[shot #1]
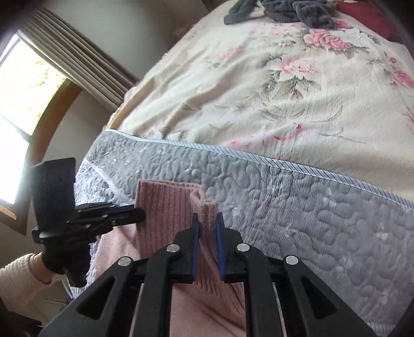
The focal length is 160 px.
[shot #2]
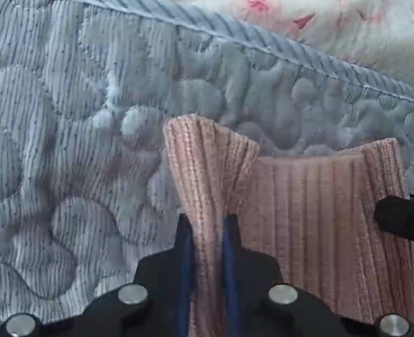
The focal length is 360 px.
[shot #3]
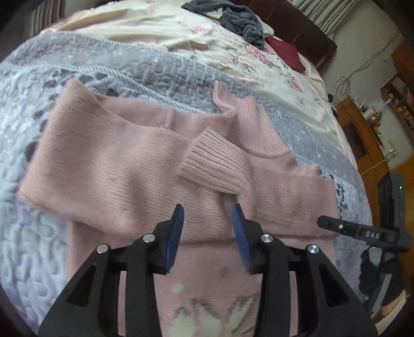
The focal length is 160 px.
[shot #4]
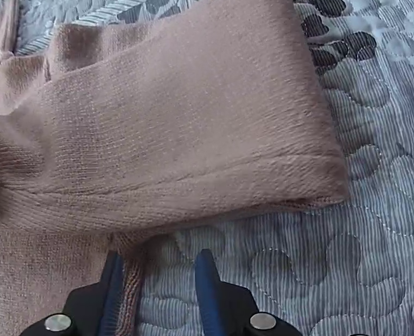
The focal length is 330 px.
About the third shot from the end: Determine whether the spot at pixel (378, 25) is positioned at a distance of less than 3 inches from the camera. no
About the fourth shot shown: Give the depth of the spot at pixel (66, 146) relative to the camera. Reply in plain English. Along the camera's viewing axis, the spot at pixel (66, 146) is 7.2 inches out.
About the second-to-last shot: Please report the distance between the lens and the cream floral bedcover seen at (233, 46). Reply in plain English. The camera's distance to the cream floral bedcover seen at (233, 46) comes out to 19.6 inches.
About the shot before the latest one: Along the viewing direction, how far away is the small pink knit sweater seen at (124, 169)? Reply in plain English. The camera is separated from the small pink knit sweater seen at (124, 169) by 5.6 inches.
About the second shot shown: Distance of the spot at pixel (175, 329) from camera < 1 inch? no
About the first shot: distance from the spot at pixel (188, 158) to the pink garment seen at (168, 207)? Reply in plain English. A string stretched from the spot at pixel (188, 158) to the pink garment seen at (168, 207) would measure 5.2 inches.
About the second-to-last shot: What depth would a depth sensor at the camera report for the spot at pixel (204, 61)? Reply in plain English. From the lens, the spot at pixel (204, 61) is about 12.7 inches away.
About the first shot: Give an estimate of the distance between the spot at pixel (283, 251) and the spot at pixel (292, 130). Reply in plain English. The Euclidean distance from the spot at pixel (283, 251) to the spot at pixel (292, 130) measures 6.2 inches.
